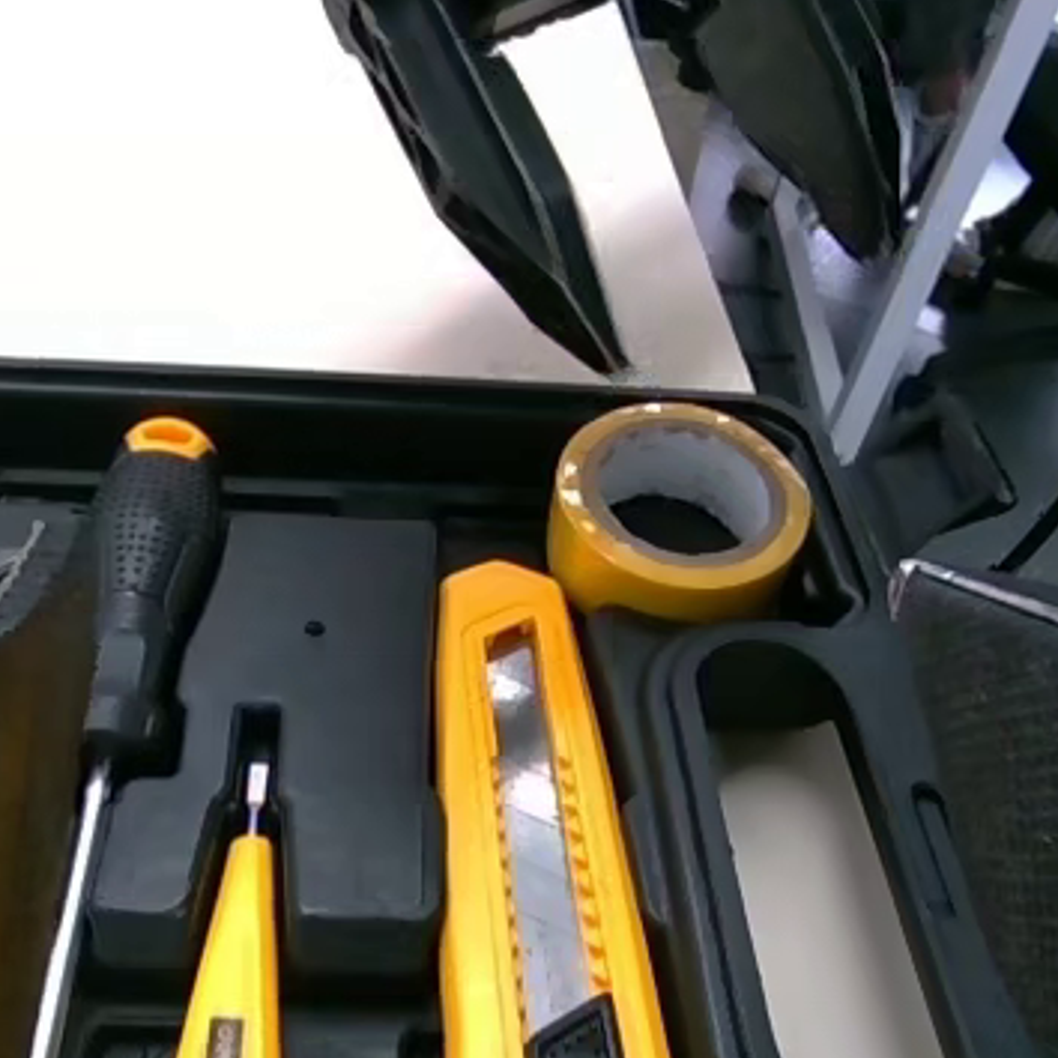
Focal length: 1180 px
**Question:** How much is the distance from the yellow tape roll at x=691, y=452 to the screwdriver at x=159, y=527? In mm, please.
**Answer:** 103

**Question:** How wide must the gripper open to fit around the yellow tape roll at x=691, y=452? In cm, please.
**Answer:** 4.6

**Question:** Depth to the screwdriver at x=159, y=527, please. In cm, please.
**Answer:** 21.6

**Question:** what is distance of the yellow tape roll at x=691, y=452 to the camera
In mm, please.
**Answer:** 229

